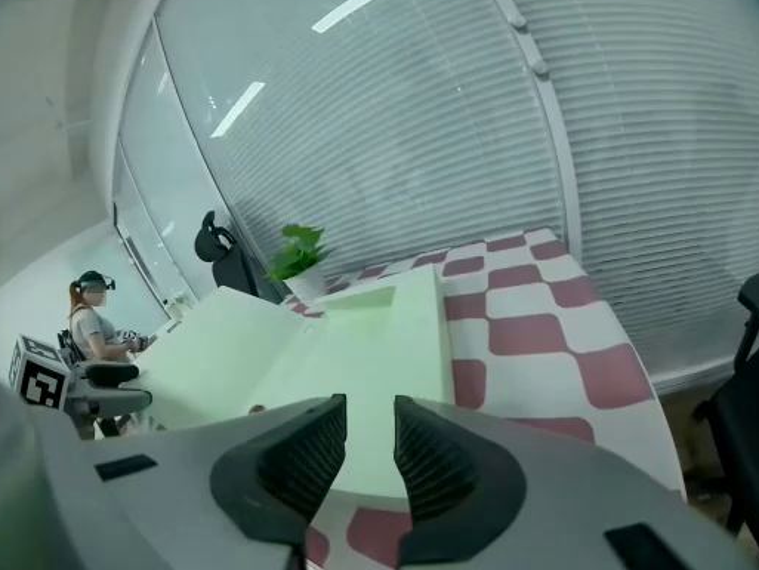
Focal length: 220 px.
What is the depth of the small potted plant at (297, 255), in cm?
57.9
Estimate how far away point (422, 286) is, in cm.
30.9
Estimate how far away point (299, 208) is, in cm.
70.8
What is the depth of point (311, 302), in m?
0.598
